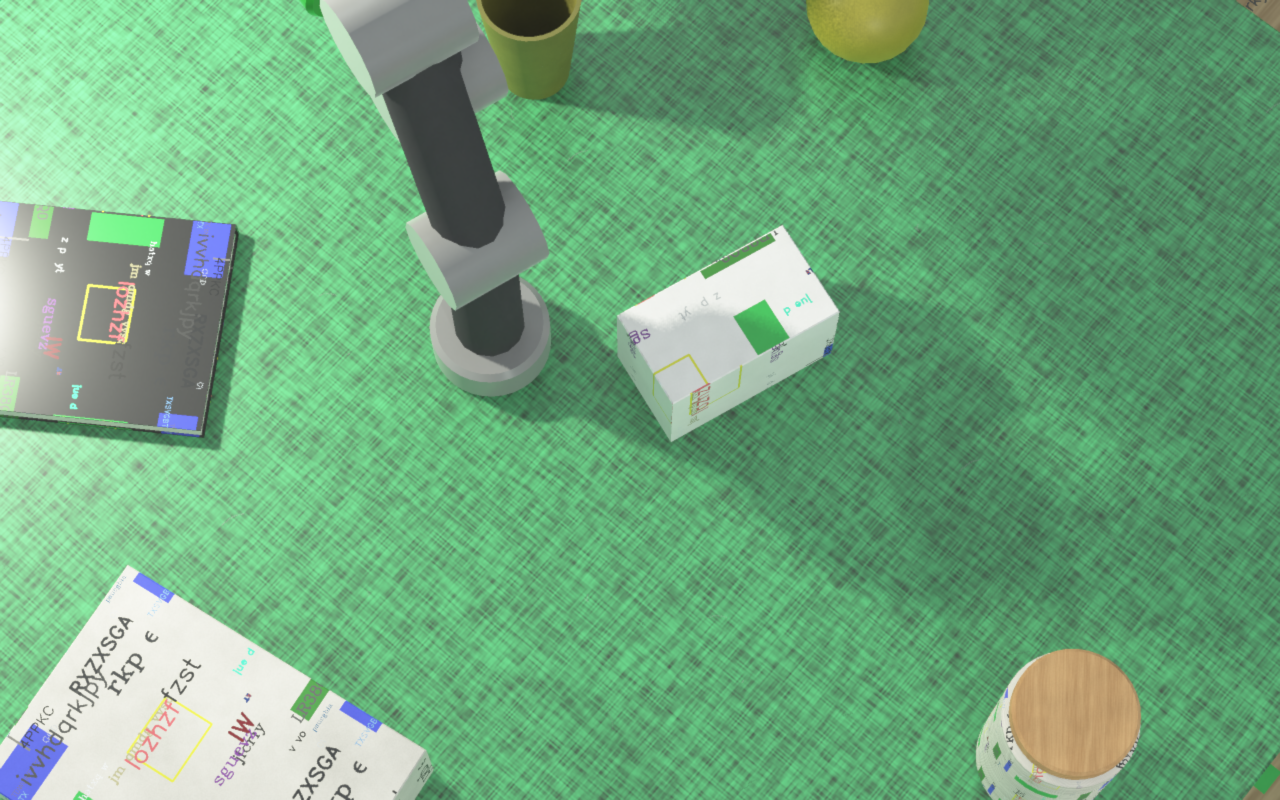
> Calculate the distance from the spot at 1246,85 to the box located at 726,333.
around 0.42 m
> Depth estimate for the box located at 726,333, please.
around 1.58 m
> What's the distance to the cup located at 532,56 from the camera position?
around 1.64 m
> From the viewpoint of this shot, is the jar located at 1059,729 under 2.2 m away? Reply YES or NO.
YES
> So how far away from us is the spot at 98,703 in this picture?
around 1.52 m
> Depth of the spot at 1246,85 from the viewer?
around 1.72 m
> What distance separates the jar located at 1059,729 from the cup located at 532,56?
around 0.55 m
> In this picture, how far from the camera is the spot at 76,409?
around 1.63 m
